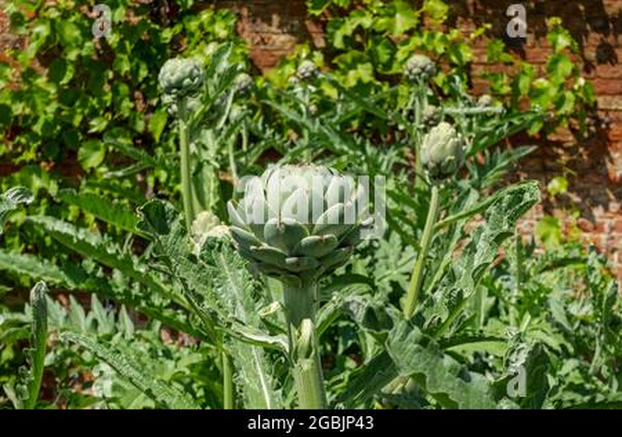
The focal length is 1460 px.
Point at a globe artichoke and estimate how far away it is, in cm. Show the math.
Location: (299, 221)
Endpoints: (234, 238), (364, 208)
Apparent span = √((364 - 234)² + (238 - 208)²) = 133 px
Actual span ≈ 11.5 cm
Distance from the camera = focal length × actual span / apparent span = 1460 × 11.5 / 133 = 126.2 cm
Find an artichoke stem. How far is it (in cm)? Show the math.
Location: (422, 255)
Endpoints: (407, 318), (437, 186)
Apparent span = √((437 - 407)² + (318 - 186)²) = 135 px
Actual span ≈ 15.4 cm
Distance from the camera = focal length × actual span / apparent span = 1460 × 15.4 / 135 = 166.5 cm
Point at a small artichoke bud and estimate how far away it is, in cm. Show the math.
Location: (443, 151)
Endpoints: (437, 180), (445, 123)
Apparent span = √((445 - 437)² + (180 - 123)²) = 58 px
Actual span ≈ 6.9 cm
Distance from the camera = focal length × actual span / apparent span = 1460 × 6.9 / 58 = 173.7 cm
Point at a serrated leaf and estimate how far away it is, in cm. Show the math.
Location: (98, 250)
Endpoints: (28, 217), (173, 296)
Apparent span = √((173 - 28)² + (296 - 217)²) = 165 px
Actual span ≈ 18.7 cm
Distance from the camera = focal length × actual span / apparent span = 1460 × 18.7 / 165 = 165.5 cm
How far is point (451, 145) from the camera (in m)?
1.750
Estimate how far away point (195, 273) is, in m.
1.364
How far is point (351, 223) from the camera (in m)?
1.269
